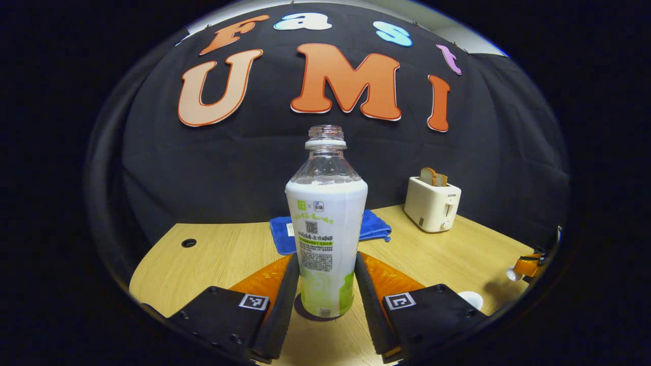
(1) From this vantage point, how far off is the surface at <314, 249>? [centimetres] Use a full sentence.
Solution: The picture puts the surface at <314, 249> at a depth of 10.7 cm.
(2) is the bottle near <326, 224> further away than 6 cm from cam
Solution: yes
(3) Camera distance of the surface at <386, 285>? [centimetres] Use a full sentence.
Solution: The surface at <386, 285> is at a depth of 8.4 cm.
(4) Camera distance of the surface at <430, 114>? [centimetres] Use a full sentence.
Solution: The camera sees the surface at <430, 114> at a depth of 44.8 cm.
